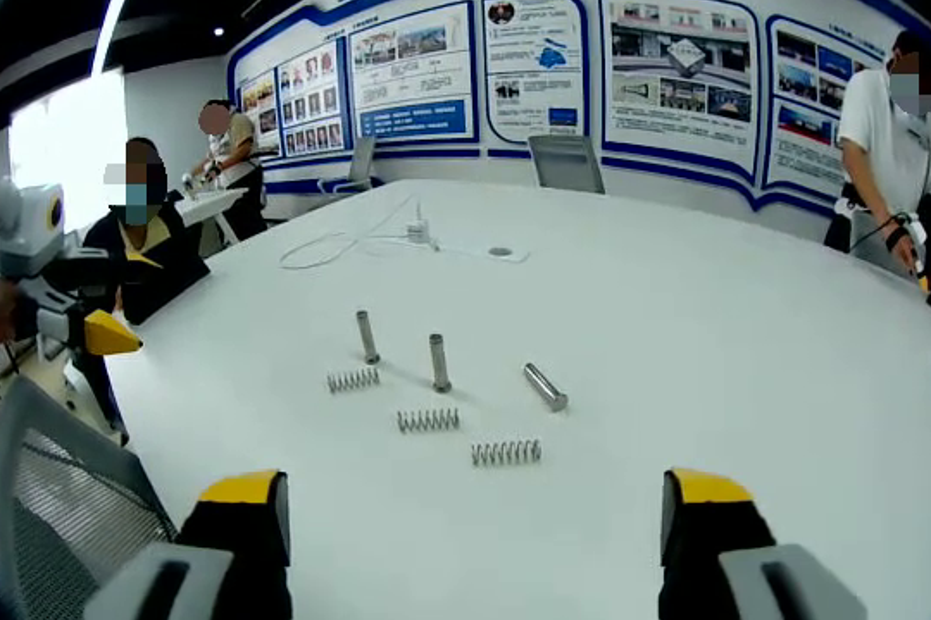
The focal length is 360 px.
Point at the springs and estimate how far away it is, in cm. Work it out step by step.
Pixel: (428, 419)
Edges: (397, 422), (459, 419)
Apparent span = √((459 - 397)² + (422 - 419)²) = 62 px
Real span ≈ 5.2 cm
Depth = focal length × real span / apparent span = 360 × 5.2 / 62 = 30.2 cm
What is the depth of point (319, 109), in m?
2.81
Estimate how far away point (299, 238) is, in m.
0.79
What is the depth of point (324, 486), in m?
0.23
